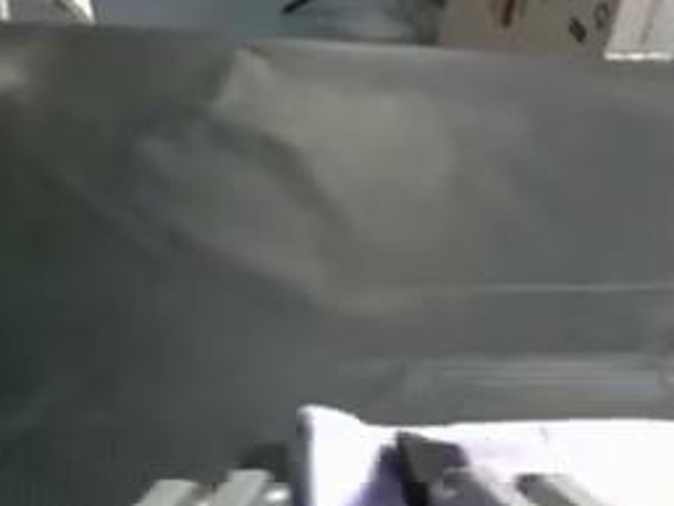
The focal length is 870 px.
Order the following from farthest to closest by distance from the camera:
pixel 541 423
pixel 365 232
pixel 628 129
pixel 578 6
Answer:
pixel 578 6 > pixel 628 129 > pixel 365 232 > pixel 541 423

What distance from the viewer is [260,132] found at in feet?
1.122

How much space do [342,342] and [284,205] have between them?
0.221ft

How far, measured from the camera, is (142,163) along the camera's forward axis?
31.8cm

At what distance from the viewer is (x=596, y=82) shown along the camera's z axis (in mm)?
400

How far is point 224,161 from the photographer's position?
12.76 inches

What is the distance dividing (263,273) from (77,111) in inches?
4.61

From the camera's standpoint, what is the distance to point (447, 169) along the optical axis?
337mm

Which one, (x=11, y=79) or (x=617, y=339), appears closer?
(x=617, y=339)

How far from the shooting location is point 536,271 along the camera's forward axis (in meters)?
0.296

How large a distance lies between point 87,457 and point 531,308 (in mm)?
146

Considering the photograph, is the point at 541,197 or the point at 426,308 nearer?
the point at 426,308

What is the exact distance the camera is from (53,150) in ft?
1.045

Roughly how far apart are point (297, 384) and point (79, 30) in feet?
0.735

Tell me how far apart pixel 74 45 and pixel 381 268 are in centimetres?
18.4

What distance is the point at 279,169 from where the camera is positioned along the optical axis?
1.066 ft

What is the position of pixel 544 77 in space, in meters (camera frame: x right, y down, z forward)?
(0.095, -0.081, 0.399)

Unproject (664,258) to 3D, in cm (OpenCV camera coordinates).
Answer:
(11.7, 0.2, 30.9)

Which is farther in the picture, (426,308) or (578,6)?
(578,6)

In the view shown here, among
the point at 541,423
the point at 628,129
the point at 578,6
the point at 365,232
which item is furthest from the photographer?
the point at 578,6

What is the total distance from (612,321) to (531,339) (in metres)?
0.031

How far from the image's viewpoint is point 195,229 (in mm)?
294

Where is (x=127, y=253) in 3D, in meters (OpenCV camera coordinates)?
(-0.069, 0.000, 0.281)
